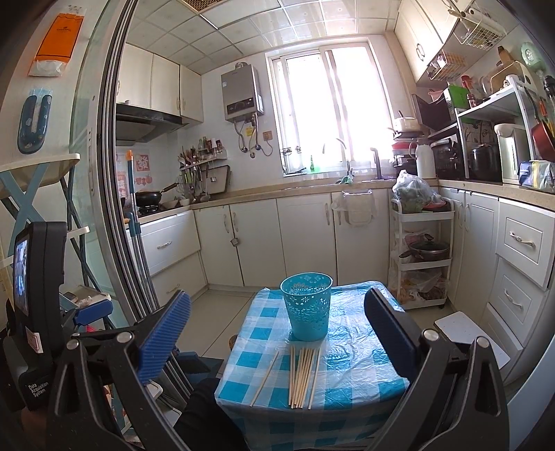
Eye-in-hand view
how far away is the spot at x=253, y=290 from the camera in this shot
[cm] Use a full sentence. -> The distance between the lens and the spot at x=253, y=290 is 166.2 centimeters.
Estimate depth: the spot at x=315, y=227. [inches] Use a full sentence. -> Measured from the camera, the spot at x=315, y=227 is 54.5 inches away.
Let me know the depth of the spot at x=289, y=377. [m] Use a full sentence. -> The depth of the spot at x=289, y=377 is 0.397 meters.
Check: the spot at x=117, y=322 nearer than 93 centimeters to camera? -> yes
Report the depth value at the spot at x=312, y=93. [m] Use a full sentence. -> The z-distance from the camera to the spot at x=312, y=93 is 1.706 meters.
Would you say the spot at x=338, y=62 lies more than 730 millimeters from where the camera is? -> yes
